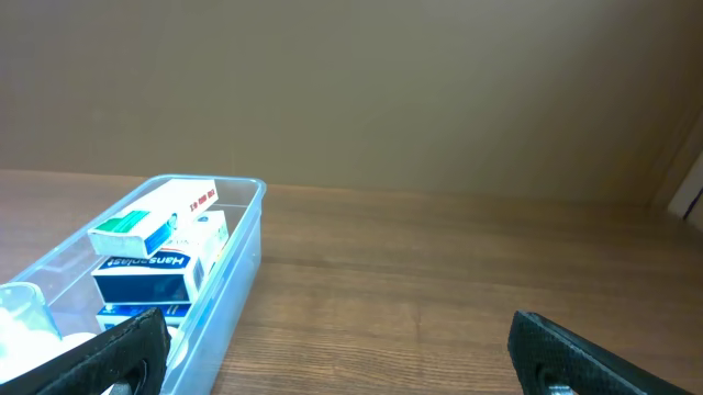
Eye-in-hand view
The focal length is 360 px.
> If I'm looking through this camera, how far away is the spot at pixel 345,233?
0.500m
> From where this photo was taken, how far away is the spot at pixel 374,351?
0.318m
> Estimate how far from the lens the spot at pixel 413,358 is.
0.314m
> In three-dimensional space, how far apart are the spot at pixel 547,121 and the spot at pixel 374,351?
0.459m
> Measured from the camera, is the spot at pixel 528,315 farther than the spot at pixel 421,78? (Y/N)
N
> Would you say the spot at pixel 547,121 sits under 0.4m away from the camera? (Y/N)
N
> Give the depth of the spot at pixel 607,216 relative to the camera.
0.581m
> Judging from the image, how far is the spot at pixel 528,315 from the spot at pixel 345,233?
0.415m
